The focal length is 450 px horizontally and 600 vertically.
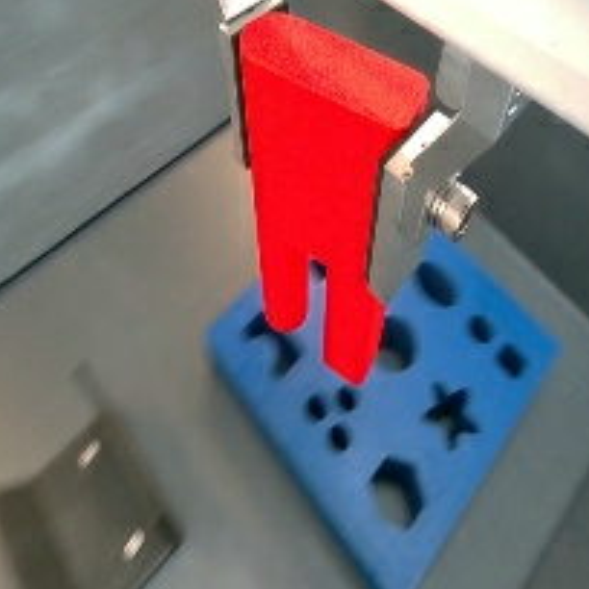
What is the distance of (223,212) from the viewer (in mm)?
525

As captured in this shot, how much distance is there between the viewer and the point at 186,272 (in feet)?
1.611

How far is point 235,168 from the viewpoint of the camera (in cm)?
55.2

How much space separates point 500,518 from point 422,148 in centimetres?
36.8

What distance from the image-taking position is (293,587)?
0.368 metres

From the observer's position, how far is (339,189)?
126 millimetres

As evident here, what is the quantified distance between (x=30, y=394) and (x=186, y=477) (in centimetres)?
16.9

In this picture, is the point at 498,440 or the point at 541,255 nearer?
the point at 498,440

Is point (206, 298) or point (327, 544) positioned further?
point (206, 298)

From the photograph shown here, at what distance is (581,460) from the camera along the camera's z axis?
0.408 m

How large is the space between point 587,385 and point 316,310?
0.276 meters

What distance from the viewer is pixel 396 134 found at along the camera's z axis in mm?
108

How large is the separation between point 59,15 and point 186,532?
0.422m

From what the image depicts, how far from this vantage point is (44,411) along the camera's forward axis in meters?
0.428

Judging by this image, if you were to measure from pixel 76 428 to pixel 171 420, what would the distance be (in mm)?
88

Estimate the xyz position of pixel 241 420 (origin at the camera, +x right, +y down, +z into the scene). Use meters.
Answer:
(-0.050, 0.089, 0.425)

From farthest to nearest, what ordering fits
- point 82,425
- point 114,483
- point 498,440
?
point 82,425, point 114,483, point 498,440

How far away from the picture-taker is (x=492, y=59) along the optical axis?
72mm

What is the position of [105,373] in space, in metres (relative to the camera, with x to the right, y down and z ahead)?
(-0.186, 0.058, 0.444)

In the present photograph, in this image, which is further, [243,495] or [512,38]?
[243,495]

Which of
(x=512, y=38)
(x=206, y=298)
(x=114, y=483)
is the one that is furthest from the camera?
(x=206, y=298)

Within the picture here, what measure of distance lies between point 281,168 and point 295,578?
0.311 m

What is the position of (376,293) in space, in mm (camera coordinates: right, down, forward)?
(25, 0, 135)
